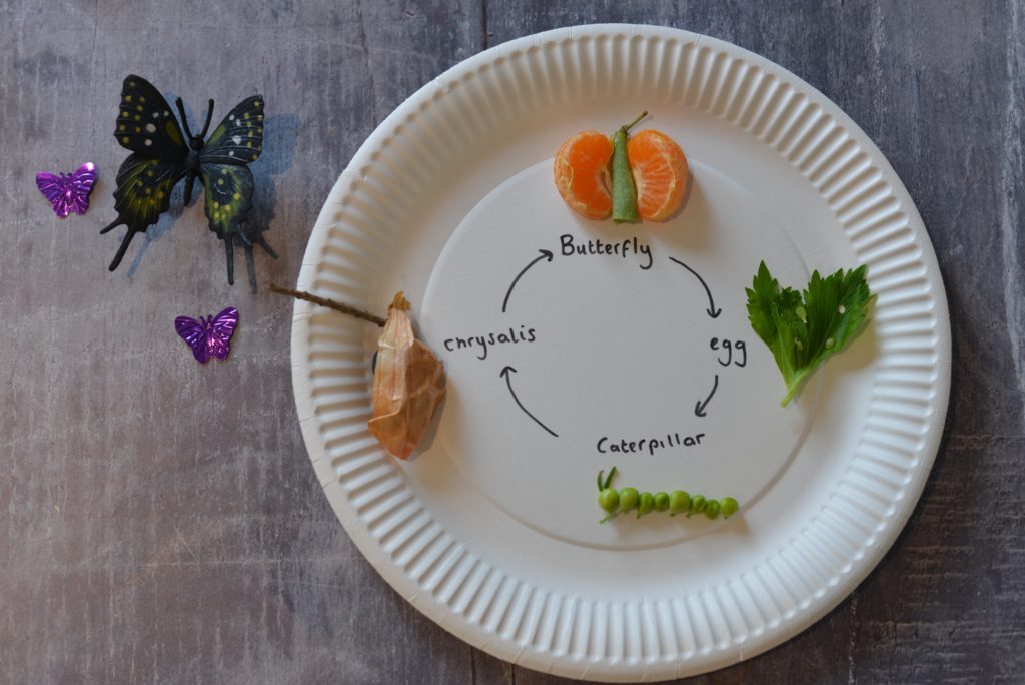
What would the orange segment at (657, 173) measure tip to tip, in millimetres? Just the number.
32
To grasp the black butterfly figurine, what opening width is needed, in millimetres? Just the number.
54
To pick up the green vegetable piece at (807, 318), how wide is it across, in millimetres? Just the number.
42
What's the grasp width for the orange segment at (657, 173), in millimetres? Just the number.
19
